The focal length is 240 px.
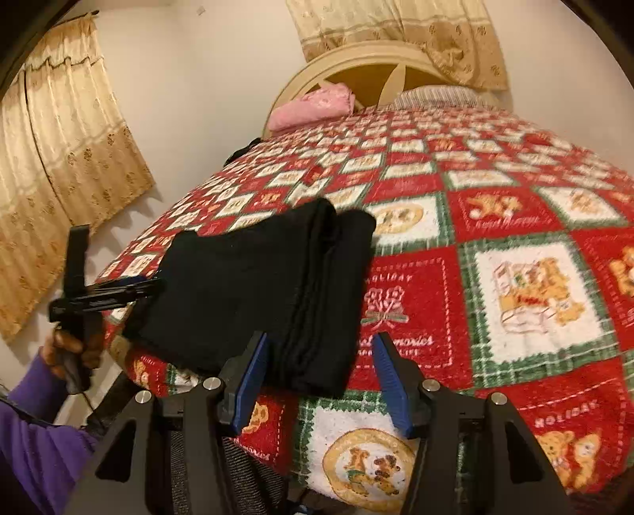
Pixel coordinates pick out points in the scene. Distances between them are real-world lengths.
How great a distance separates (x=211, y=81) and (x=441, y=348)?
8.355 ft

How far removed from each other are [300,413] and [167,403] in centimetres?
7.8

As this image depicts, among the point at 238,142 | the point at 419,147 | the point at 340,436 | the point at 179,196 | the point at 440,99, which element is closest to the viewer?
the point at 340,436

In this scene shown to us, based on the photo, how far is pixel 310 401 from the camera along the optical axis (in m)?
0.12

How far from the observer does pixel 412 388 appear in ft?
0.24

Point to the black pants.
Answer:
[258, 285]

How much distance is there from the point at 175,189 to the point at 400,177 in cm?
187.0

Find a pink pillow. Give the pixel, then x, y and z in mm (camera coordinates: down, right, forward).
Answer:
(313, 107), at (-1007, -30, 1247)

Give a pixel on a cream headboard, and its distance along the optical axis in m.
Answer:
(357, 63), 1.224 m

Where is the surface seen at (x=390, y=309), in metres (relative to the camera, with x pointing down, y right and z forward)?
(0.022, 0.043, 0.140)

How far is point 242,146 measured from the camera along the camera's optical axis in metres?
1.96

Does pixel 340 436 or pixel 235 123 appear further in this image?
pixel 235 123

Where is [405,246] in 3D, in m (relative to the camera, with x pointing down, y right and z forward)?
(-0.019, 0.063, 0.172)

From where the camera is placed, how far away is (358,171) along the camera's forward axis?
0.41 meters

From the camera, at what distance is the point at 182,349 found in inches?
7.41

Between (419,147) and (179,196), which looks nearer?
(419,147)

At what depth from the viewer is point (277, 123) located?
4.448 ft

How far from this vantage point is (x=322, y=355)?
129 millimetres

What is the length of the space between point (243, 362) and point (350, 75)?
6.178ft

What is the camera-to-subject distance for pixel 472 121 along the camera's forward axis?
23.63 inches
